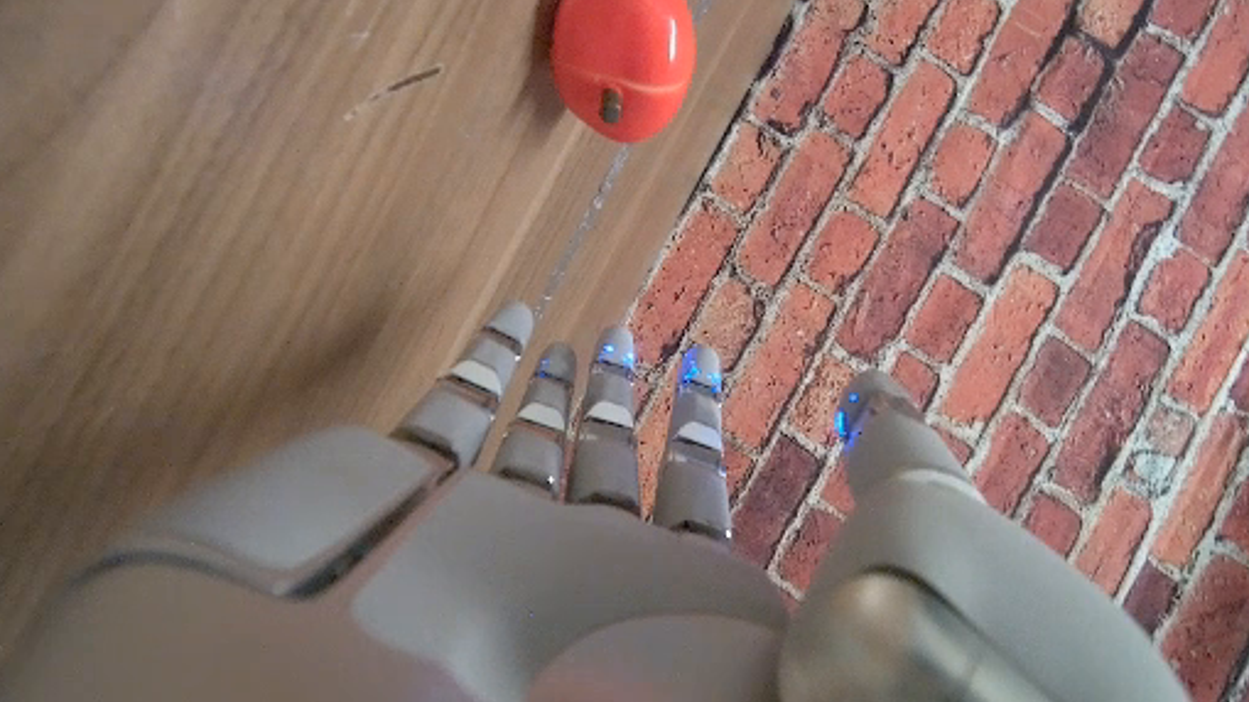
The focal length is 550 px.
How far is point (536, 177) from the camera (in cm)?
26.2
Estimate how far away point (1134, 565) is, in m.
0.60
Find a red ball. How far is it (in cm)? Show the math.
Position in the image: (622, 52)
Endpoints: (550, 51), (693, 51)
Size in pixels = 693 - 550 = 143 px
Physical size: about 5.3 cm
Depth = focal length * physical size / size in pixels = 550 * 5.3 / 143 = 20.4 cm
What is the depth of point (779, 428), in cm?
60.2
